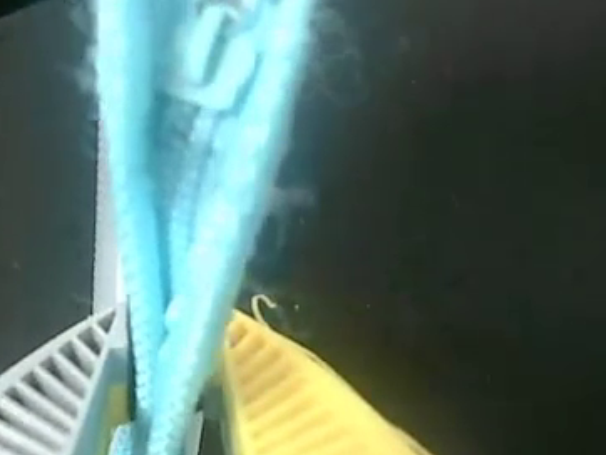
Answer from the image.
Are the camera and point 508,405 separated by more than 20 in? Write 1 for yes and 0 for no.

0

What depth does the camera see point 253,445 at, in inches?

3.8 in

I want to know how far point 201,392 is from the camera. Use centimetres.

11.3 cm

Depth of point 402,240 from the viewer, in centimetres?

31.5 cm

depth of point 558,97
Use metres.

0.353 m

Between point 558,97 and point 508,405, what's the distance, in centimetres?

15.2 cm

